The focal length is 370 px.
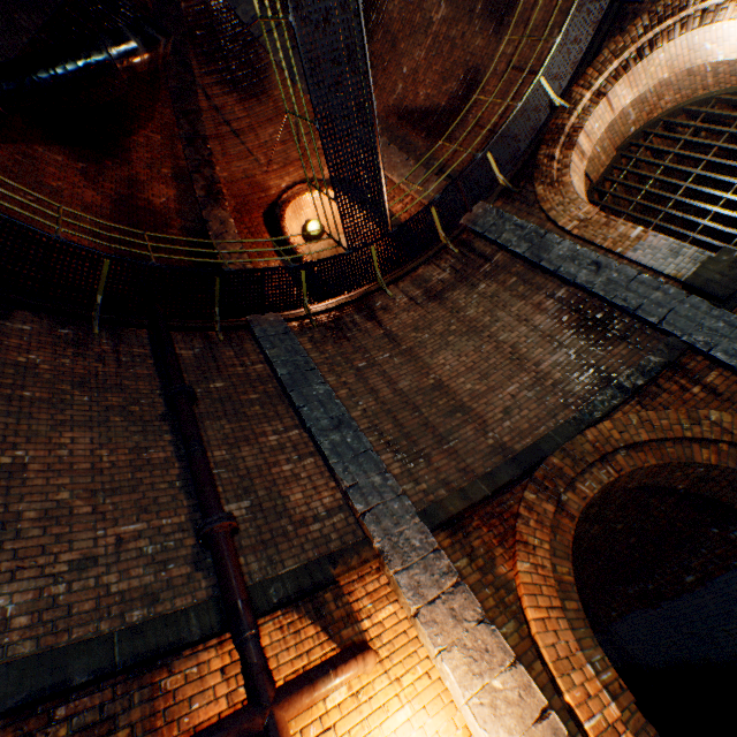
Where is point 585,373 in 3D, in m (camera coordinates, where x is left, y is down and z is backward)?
(-3.50, 0.08, -5.93)

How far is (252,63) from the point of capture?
1022 centimetres

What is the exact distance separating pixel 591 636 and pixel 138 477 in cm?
510

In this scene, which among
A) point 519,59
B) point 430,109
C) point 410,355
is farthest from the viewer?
point 430,109

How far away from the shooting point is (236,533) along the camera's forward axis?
3969mm

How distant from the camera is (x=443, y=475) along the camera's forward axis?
17.0 feet

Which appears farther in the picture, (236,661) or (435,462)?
(435,462)

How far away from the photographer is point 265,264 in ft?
29.5

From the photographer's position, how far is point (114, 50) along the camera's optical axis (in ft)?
20.9

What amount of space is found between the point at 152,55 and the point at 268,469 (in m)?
7.85

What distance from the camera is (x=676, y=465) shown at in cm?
497

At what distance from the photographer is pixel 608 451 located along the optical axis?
16.6ft

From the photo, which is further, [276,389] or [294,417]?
[276,389]

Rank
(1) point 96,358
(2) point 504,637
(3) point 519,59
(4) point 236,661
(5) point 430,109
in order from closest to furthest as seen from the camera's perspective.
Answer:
(4) point 236,661 < (2) point 504,637 < (1) point 96,358 < (3) point 519,59 < (5) point 430,109

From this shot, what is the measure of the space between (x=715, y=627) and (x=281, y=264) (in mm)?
12504

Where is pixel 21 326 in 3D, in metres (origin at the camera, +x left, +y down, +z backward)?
(4.66, -0.56, -4.95)

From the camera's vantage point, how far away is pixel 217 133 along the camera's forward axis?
997 cm

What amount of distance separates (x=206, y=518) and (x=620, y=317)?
6.74m

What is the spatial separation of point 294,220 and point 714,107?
1050 cm

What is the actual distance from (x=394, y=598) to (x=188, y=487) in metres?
2.58

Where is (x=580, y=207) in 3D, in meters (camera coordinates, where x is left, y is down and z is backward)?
(-4.23, -3.19, -7.33)

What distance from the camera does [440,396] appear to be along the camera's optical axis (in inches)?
245

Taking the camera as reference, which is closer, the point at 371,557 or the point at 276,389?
the point at 371,557
